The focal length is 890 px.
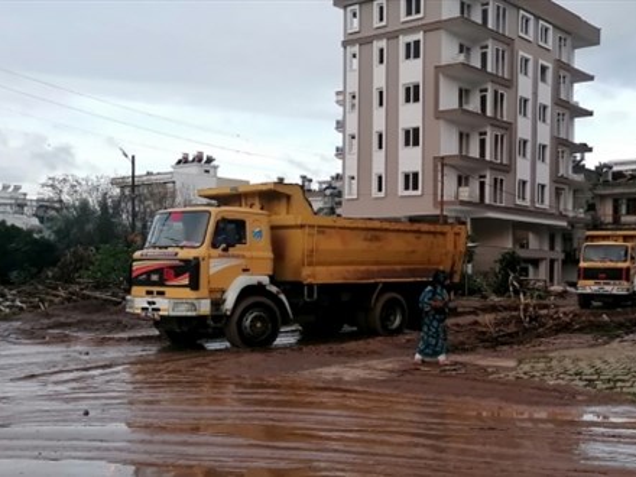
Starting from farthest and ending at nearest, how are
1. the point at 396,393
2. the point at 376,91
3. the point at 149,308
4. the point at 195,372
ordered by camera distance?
the point at 376,91 > the point at 149,308 > the point at 195,372 > the point at 396,393

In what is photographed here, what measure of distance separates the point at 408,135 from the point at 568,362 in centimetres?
4001

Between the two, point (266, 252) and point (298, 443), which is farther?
point (266, 252)

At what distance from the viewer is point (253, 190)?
1904cm

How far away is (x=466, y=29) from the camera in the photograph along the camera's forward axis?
175 feet

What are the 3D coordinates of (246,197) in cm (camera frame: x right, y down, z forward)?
(-152, -88, 1917)

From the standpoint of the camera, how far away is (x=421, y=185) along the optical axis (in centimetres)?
5299

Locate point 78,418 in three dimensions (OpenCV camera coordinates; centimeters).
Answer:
(-265, 200, 1003)

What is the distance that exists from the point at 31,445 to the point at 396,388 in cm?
556

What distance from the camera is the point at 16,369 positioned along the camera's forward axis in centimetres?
1476

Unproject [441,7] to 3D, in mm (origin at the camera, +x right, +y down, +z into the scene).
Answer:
(7336, -13686, 52713)

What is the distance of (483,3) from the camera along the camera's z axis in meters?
56.1

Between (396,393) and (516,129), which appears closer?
(396,393)

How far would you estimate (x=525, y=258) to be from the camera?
57.6 m

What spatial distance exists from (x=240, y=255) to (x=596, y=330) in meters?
11.0

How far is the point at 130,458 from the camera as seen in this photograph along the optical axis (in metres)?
7.85

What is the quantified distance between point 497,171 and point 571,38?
16578mm

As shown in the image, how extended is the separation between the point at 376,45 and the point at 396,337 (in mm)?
37676

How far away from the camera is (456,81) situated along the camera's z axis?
177ft

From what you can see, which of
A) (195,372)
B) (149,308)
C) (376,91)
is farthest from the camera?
(376,91)

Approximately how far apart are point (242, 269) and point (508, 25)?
148 feet

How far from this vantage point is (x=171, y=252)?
1717cm

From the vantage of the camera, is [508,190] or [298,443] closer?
[298,443]
